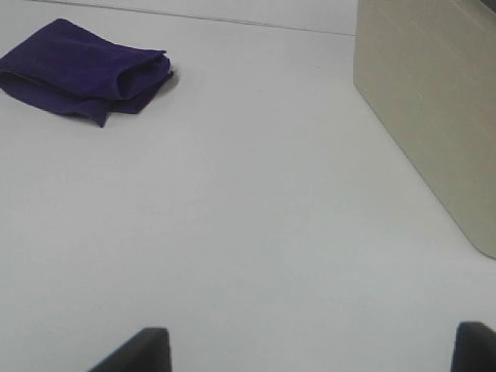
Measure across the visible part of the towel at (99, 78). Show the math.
Real span ≈ 16.5 cm
Edges: (10, 50), (153, 96)
Apparent span = √((153 - 10)² + (96 - 50)²) = 150 px
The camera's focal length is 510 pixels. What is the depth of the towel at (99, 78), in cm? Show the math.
Depth = focal length · real span / apparent span = 510 · 16.5 / 150 = 56.1 cm
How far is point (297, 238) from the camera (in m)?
0.452
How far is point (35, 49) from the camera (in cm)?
58.6
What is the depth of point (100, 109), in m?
0.550
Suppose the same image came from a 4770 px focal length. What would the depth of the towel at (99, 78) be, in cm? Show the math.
Depth = focal length · real span / apparent span = 4770 · 16.5 / 150 = 524.7 cm
